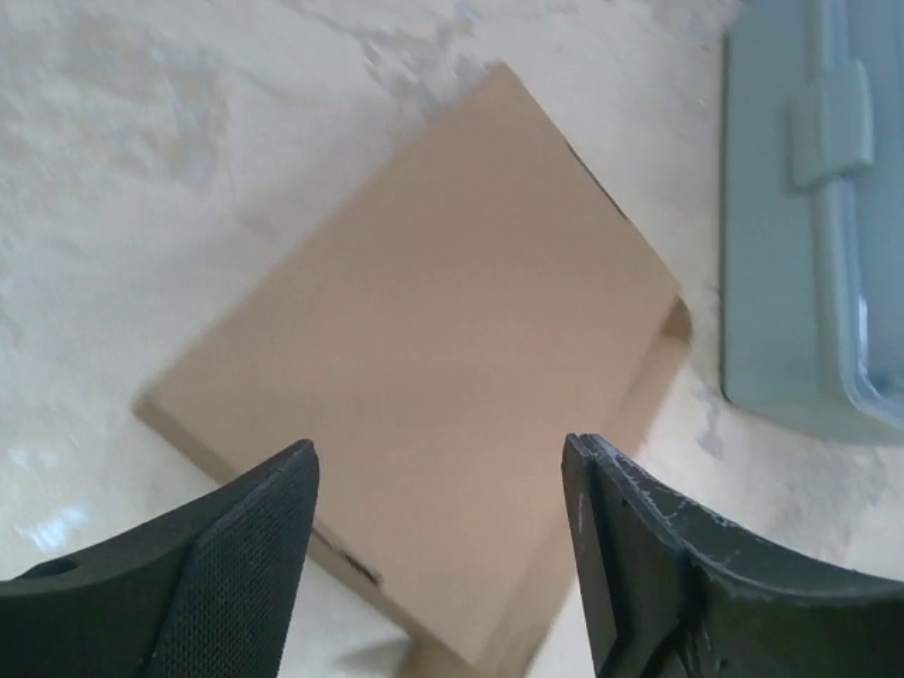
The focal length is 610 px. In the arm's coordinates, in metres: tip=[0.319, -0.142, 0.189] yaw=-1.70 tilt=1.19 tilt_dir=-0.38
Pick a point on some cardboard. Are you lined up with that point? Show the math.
Cardboard: pixel (449, 338)
Going straight down, the gripper lands at: (269, 477)
Gap right in the image ≈ 0.063 m
Gap up in the image ≈ 0.065 m
Image right, in the arm's axes = (cos(yaw), sin(yaw)) = (cos(-1.70), sin(-1.70)) = (-0.129, -0.992)
Image up, in the arm's axes = (-sin(yaw), cos(yaw)) = (0.992, -0.129)
Move = gap right × image right + gap up × image up = 0.063 × (-0.129, -0.992) + 0.065 × (0.992, -0.129) = (0.056, -0.071) m
Target = tip + move = (0.319, -0.142) + (0.056, -0.071) = (0.375, -0.213) m
Length of the move = √(0.056² + (-0.071)²) = 0.090 m
Lined up (within 0.02 m)? 0.090 ≥ 0.02, so no
